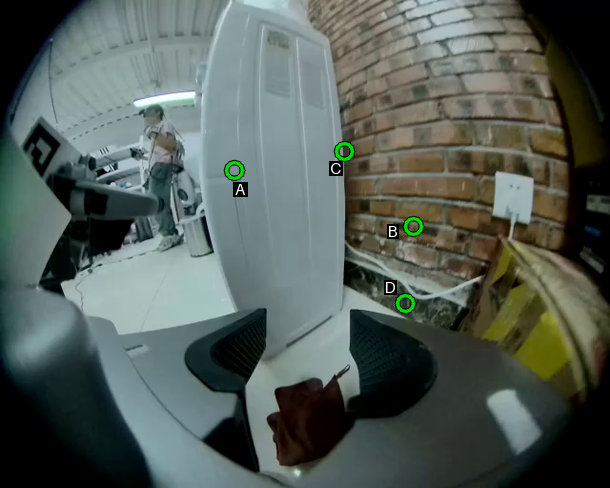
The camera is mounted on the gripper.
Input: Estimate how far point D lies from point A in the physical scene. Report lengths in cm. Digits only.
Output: 51.5
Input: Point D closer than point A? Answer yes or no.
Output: no
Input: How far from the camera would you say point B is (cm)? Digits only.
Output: 32.2
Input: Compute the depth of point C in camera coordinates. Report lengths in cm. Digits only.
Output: 43.8
